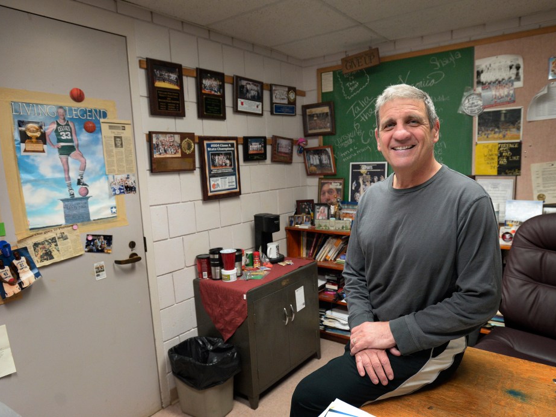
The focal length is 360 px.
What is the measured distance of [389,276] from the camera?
1320 mm

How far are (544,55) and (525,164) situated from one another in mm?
771

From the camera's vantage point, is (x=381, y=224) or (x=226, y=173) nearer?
(x=381, y=224)

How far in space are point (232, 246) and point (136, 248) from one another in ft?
2.78

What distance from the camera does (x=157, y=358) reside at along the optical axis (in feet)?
8.06

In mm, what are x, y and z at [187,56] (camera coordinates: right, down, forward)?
(-631, -1059, 2549)

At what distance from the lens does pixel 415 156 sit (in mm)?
1225

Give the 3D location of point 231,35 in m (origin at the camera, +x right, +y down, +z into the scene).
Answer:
(-0.36, -1.34, 2.82)

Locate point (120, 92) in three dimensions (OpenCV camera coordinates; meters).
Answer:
(-0.94, -0.69, 2.20)

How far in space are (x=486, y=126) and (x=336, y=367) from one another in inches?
93.6

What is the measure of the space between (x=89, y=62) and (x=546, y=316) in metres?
2.94

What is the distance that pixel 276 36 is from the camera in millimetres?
2878

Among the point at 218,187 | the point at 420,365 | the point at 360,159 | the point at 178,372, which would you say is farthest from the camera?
the point at 360,159

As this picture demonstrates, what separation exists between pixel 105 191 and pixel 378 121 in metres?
1.61

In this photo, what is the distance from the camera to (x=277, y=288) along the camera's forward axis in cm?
256

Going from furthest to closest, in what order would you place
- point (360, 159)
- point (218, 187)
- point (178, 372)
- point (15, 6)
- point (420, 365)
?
point (360, 159)
point (218, 187)
point (178, 372)
point (15, 6)
point (420, 365)

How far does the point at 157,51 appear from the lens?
93.3 inches

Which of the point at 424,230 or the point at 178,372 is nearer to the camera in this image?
the point at 424,230

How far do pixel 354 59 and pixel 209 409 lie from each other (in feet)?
9.72

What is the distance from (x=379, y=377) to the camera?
1.20 meters

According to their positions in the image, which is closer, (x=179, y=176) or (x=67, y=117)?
(x=67, y=117)

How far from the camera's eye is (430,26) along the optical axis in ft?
9.03

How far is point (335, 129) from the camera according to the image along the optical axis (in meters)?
3.52
